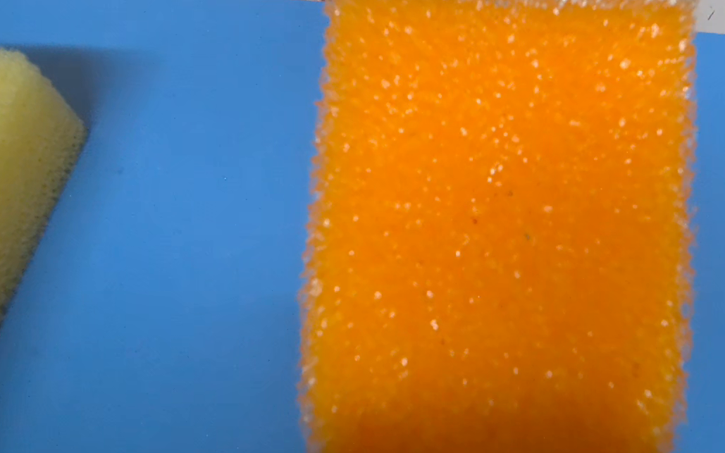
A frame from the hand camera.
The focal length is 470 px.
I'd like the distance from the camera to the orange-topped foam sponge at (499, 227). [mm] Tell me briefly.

Maybe 75 millimetres.

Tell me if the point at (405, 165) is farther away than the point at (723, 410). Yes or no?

No

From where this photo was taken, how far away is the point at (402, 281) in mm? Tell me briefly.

Maybe 79 millimetres.

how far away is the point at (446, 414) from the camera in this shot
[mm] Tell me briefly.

Roughly 76 millimetres.

